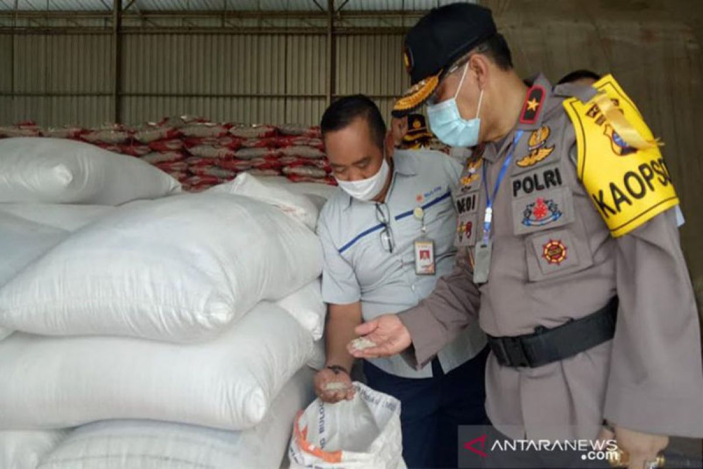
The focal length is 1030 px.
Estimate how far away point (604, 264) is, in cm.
225.9
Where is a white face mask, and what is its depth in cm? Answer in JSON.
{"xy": [367, 184], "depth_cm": 295.6}
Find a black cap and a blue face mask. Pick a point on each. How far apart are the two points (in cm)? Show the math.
Black cap: pixel (440, 48), depth: about 234.8 cm
Blue face mask: pixel (454, 121), depth: about 241.9 cm
Offset in the image plane: about 16.3 cm
Depth offset = 241.9 - 234.8 = 7.1 cm
Total distance = sqrt(offset in the image plane^2 + depth offset^2) = sqrt(16.3^2 + 7.1^2) = 17.8 cm
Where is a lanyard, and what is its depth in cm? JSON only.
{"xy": [497, 186], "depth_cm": 240.7}
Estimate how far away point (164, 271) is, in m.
2.383
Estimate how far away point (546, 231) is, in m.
2.275
